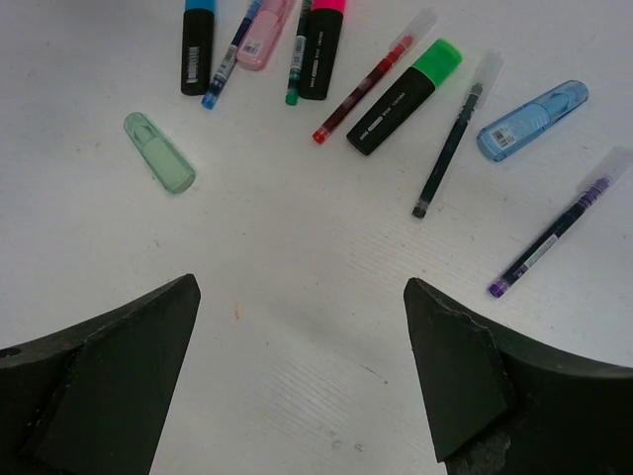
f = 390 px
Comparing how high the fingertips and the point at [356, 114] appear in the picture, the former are lower.
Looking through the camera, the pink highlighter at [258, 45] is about 32.0 cm away.
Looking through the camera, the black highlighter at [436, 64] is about 29.1 cm away.
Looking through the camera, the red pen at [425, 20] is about 31.3 cm away.
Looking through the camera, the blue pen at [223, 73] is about 32.7 cm away.
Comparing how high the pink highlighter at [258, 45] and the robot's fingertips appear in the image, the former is higher.
